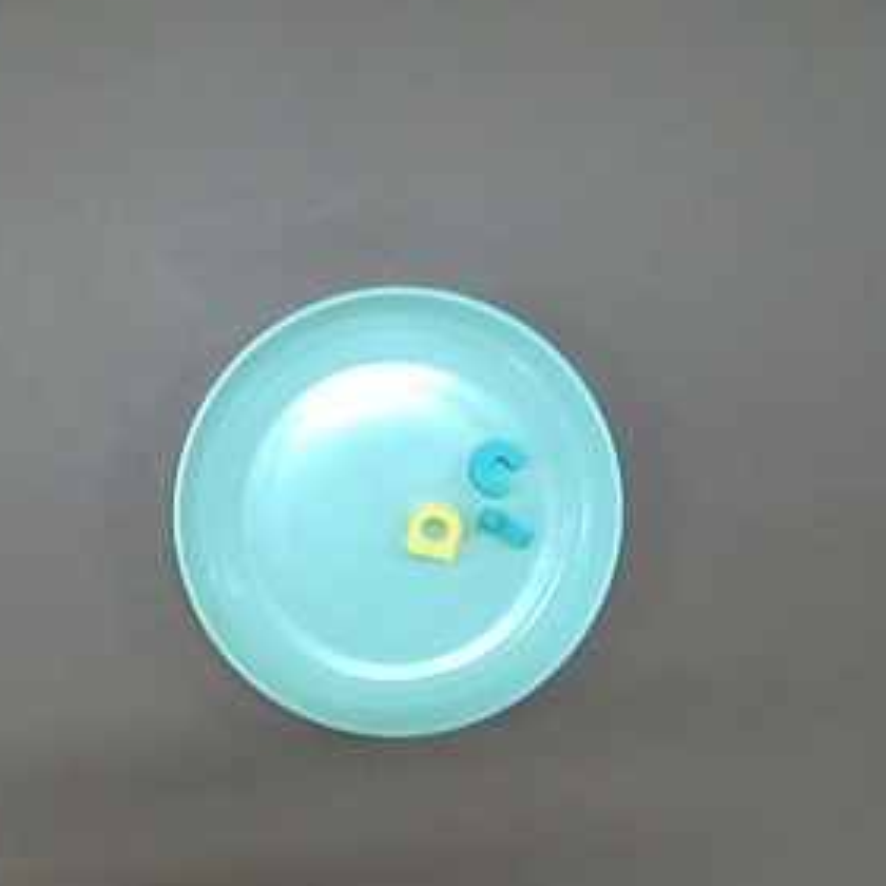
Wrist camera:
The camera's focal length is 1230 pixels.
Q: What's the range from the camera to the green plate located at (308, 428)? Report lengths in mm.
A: Close to 552 millimetres.
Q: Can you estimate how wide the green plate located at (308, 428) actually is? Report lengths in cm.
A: The green plate located at (308, 428): about 19.9 centimetres.
